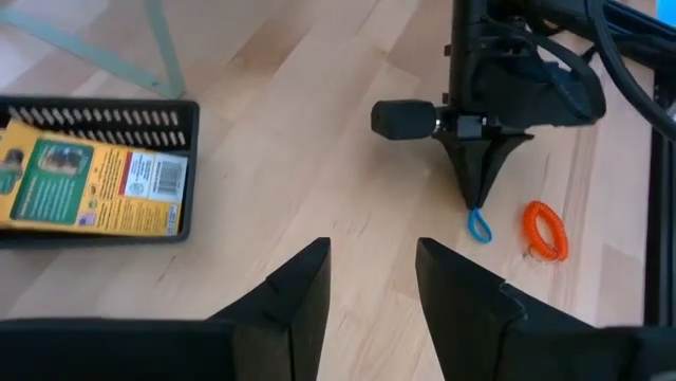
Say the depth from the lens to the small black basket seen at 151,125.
The depth is 27.1 cm.
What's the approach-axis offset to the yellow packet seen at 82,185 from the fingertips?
13.2 cm.
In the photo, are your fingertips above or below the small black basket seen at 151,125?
In the photo, the fingertips are below the small black basket seen at 151,125.
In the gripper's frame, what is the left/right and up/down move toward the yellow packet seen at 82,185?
Shift 19.5 cm to the left and 2.2 cm down.
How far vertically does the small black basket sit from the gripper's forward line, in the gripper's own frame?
Go 1.4 cm up.
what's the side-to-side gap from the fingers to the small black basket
Looks like 16.2 cm to the left.
